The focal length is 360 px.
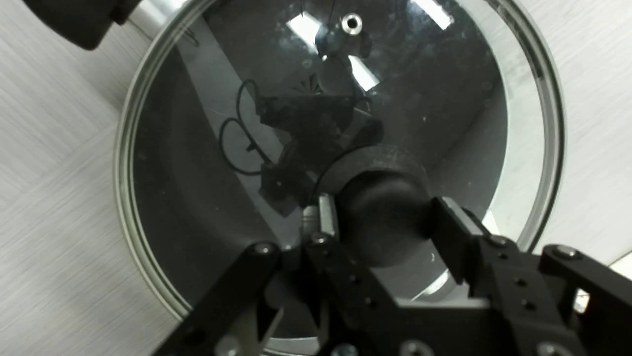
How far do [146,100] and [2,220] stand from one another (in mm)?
198

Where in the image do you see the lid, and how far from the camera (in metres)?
(197,198), 0.200 metres

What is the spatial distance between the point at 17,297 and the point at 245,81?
0.285 m

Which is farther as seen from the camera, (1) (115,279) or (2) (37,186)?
(1) (115,279)

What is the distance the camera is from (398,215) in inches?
6.09

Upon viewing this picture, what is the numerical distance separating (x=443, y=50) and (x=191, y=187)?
15.7 centimetres

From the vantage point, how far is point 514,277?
0.099 metres

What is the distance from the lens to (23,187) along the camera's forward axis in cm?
27.2

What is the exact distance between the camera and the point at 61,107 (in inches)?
10.22

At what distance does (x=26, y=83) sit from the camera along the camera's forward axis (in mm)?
249

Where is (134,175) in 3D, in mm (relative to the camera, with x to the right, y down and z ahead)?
(-94, -2, 186)

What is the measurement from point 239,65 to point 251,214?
81 millimetres

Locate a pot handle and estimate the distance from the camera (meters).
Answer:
(81, 17), 0.147 meters

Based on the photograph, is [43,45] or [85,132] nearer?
[43,45]

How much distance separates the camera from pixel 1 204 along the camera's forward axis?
27.3 cm

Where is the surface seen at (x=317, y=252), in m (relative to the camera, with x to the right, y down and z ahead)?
(0.000, 0.024, 0.118)

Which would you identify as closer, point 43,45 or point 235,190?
point 235,190

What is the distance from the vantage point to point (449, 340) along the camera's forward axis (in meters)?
0.086

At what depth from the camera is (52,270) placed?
302 mm
